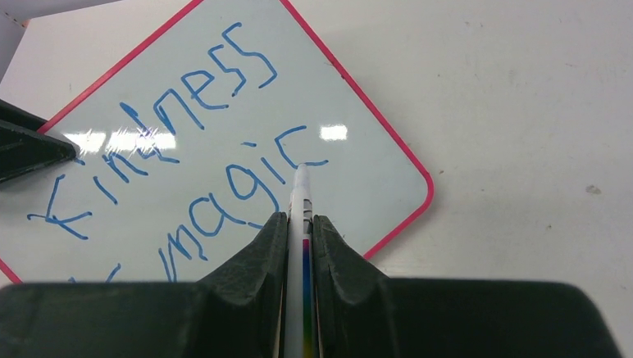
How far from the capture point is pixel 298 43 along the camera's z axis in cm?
32.1

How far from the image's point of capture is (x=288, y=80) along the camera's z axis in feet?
1.051

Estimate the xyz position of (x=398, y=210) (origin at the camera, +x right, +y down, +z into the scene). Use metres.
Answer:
(0.072, 0.028, 0.316)

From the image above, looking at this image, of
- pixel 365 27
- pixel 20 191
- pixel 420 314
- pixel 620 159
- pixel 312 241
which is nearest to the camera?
pixel 420 314

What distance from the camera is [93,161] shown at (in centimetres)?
30.8

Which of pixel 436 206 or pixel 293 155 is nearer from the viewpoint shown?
pixel 293 155

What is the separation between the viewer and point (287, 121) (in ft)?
1.051

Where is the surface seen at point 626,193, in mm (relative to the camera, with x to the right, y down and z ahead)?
(274, 13, 320)

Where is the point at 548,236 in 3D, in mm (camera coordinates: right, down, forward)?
(208, 51, 322)

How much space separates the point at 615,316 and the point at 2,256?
20.40 inches

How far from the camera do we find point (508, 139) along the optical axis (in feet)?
1.198

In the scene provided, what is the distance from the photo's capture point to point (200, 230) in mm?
315

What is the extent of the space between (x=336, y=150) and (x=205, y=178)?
0.393 ft

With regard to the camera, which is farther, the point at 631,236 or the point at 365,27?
the point at 365,27

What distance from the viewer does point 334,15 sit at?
49.5 cm

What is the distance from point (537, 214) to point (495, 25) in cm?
23.1

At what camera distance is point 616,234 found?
0.309 meters

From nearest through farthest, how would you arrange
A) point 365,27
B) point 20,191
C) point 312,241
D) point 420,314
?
point 420,314 → point 312,241 → point 20,191 → point 365,27

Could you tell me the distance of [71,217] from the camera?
0.308 m

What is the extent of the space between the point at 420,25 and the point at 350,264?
43.8 centimetres

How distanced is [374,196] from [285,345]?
227 millimetres

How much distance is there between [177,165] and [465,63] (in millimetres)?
334

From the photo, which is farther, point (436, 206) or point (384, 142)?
point (436, 206)
